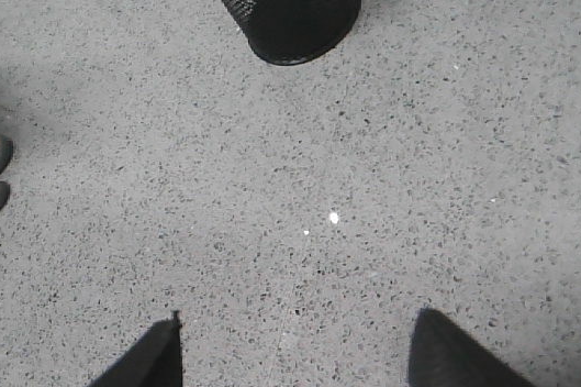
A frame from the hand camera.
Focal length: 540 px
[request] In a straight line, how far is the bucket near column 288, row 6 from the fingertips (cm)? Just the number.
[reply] 25.5
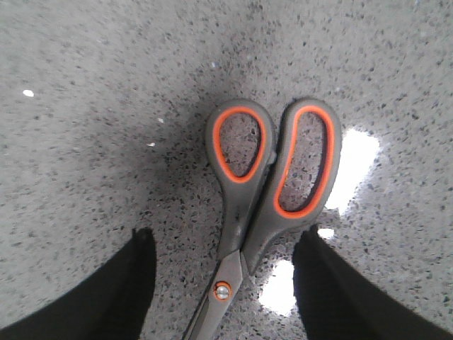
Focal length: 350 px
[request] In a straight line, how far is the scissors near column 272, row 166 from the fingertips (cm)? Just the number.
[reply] 9.2
